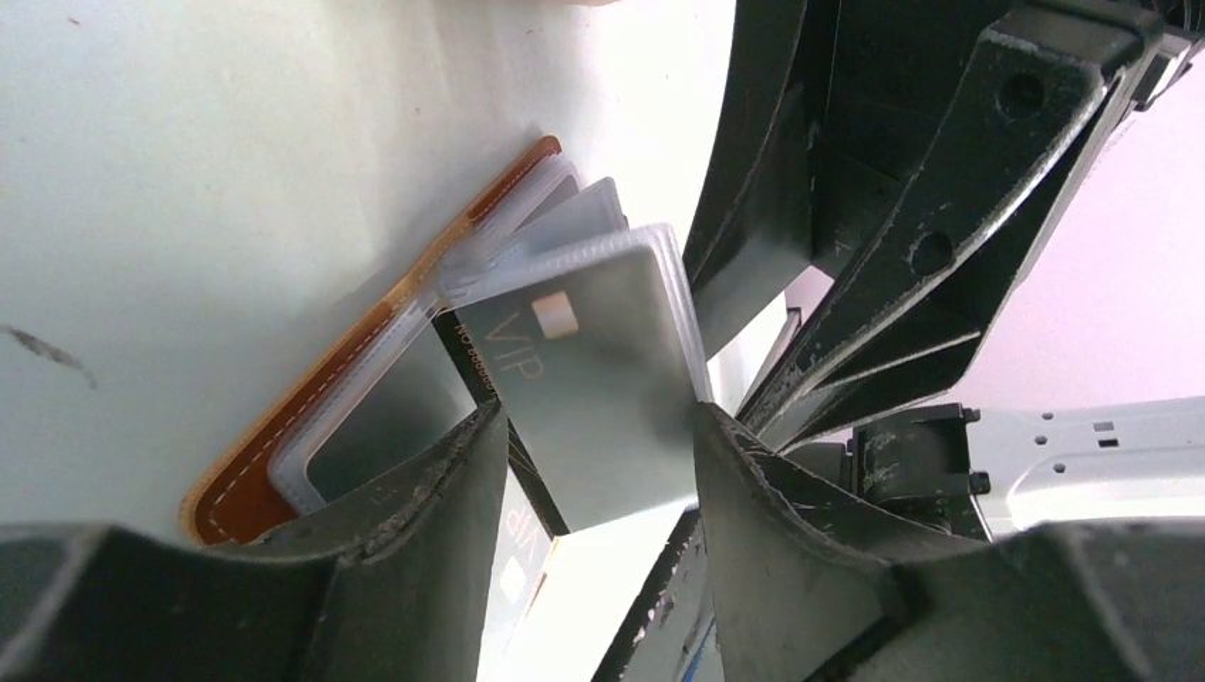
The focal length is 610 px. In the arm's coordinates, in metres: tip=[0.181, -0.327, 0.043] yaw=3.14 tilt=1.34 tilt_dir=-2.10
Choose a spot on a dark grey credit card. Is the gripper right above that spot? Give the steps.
Dark grey credit card: at (574, 337)
Going straight down, the gripper lands at: (550, 416)
Offset right in the image ≈ -0.006 m, ignoring height (the point only appears right of the landing spot because of the viewpoint)
Offset up in the image ≈ 0.019 m
Image right, in the arm's axes = (cos(yaw), sin(yaw)) = (cos(3.14), sin(3.14)) = (-1.000, 0.002)
Image up, in the arm's axes = (-sin(yaw), cos(yaw)) = (-0.002, -1.000)
Move = offset right × image right + offset up × image up = -0.006 × (-1.000, 0.002) + 0.019 × (-0.002, -1.000) = (0.006, -0.019) m
New position = tip + move = (0.181, -0.327) + (0.006, -0.019) = (0.187, -0.346) m
Distance to move = √(0.006² + (-0.019)²) = 0.01992 m
Lined up (within 0.02 m)? 0.01992 < 0.02, so yes
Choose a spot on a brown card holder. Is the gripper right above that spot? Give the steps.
Brown card holder: at (236, 507)
Going straight down, the gripper lands at: (550, 416)
Offset right in the image ≈ -0.065 m
Offset up in the image ≈ -0.015 m
Image right, in the arm's axes = (cos(yaw), sin(yaw)) = (cos(3.14), sin(3.14)) = (-1.000, 0.002)
Image up, in the arm's axes = (-sin(yaw), cos(yaw)) = (-0.002, -1.000)
Move = offset right × image right + offset up × image up = -0.065 × (-1.000, 0.002) + (-0.015) × (-0.002, -1.000) = (0.065, 0.015) m
New position = tip + move = (0.181, -0.327) + (0.065, 0.015) = (0.246, -0.312) m
Distance to move = √(0.065² + 0.015²) = 0.067 m
Lined up (within 0.02 m)? 0.067 ≥ 0.02, so no
